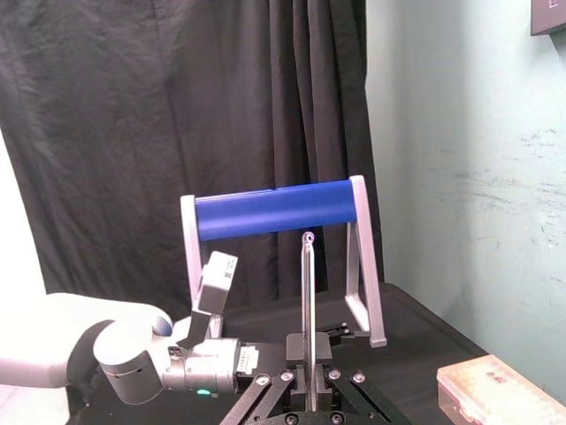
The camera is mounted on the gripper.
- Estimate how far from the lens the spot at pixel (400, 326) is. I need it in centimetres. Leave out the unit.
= 62.7
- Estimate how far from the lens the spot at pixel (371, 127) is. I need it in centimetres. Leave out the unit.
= 136.5
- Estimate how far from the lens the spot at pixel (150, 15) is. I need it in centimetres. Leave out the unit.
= 114.0
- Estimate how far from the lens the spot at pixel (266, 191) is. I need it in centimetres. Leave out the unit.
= 56.7
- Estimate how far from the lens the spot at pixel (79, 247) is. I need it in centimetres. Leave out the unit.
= 135.2
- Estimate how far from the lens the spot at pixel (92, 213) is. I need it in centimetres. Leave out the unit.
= 131.5
